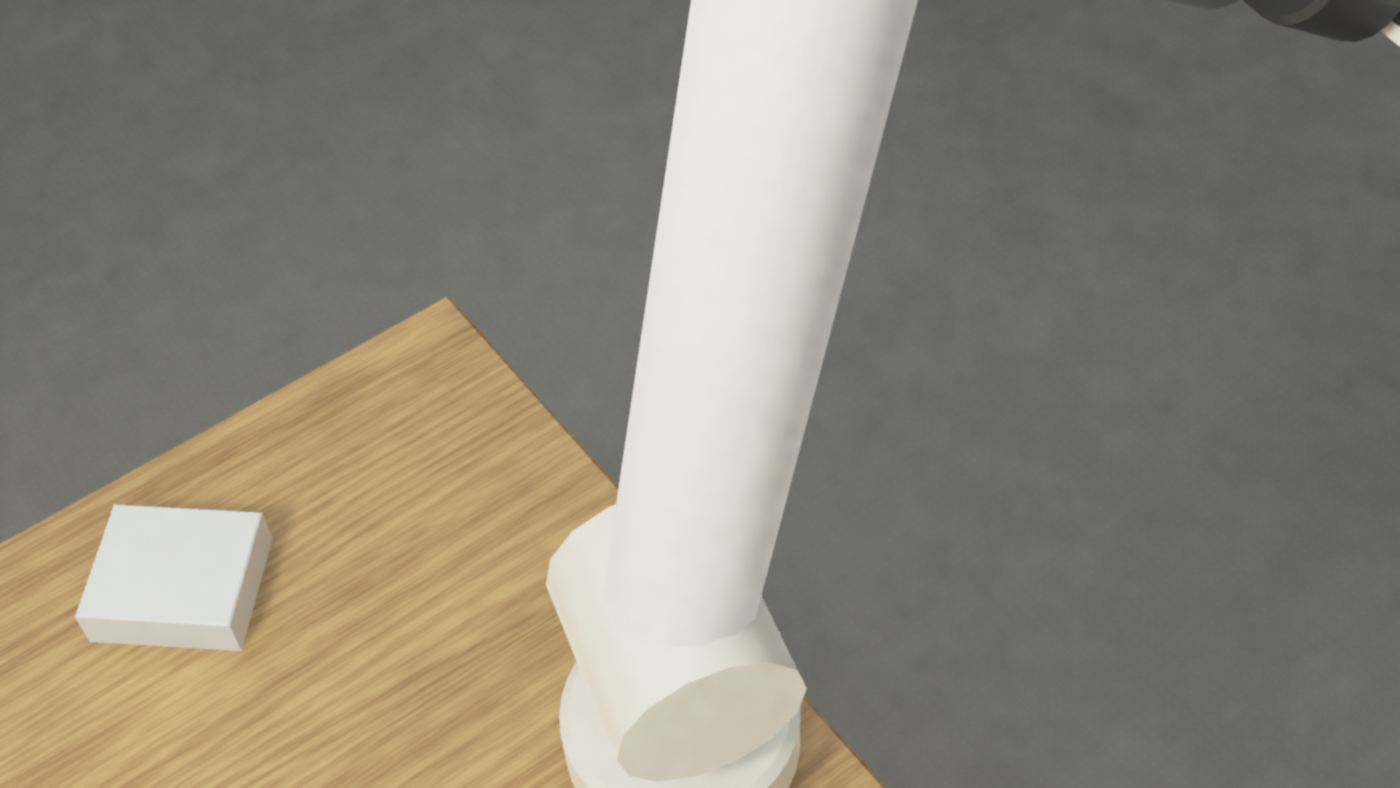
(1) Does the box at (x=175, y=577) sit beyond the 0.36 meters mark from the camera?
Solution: yes
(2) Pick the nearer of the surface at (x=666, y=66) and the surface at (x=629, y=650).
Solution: the surface at (x=629, y=650)
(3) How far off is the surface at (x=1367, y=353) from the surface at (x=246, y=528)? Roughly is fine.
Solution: 1.3 meters
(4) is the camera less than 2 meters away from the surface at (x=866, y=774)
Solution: yes
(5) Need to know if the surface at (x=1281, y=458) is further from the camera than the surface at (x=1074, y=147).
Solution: no
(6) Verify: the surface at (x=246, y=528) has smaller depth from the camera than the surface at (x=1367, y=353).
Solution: yes
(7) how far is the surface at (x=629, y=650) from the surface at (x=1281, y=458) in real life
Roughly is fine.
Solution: 1.2 meters
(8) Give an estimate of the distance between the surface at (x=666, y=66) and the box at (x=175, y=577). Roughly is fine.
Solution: 1.4 meters
